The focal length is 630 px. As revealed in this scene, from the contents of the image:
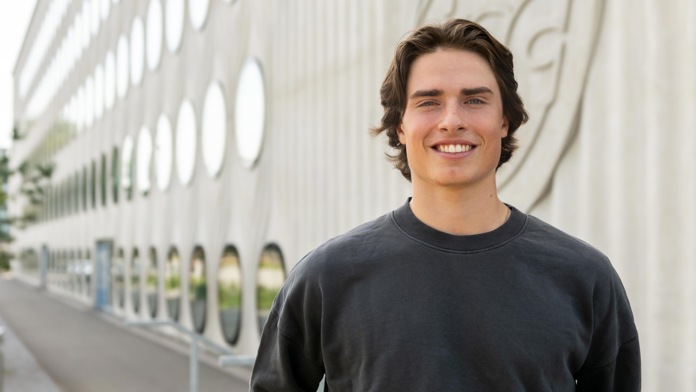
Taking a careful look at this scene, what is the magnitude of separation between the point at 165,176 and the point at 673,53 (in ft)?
45.2

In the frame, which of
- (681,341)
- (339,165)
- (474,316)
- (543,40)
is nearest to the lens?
(474,316)

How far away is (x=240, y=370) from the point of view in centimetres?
1023

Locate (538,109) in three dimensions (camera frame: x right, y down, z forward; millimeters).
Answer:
(1417, -641, 4723)

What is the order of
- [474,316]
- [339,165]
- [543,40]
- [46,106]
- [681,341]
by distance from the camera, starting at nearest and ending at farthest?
[474,316]
[681,341]
[543,40]
[339,165]
[46,106]

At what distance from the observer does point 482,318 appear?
1479 millimetres

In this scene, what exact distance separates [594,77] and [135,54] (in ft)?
57.7

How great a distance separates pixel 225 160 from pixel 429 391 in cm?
1101

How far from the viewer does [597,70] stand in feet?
14.1

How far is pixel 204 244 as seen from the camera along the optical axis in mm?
13102

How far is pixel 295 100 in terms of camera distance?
8.97 meters

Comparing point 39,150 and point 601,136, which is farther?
point 39,150

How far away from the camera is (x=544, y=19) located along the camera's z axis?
15.5 ft

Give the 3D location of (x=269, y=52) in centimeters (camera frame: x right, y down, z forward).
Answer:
(-121, -223, 986)

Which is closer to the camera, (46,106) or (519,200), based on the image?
(519,200)

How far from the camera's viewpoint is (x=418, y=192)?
5.55 ft

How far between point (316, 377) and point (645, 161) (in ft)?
10.1

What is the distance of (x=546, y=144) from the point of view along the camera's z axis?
466 cm

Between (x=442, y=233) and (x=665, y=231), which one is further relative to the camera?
(x=665, y=231)

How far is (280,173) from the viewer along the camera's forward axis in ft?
31.1

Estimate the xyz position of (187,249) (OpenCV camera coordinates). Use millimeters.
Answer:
(-3554, 1191, 14055)

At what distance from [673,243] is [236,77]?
911 cm

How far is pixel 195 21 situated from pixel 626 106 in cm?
1148
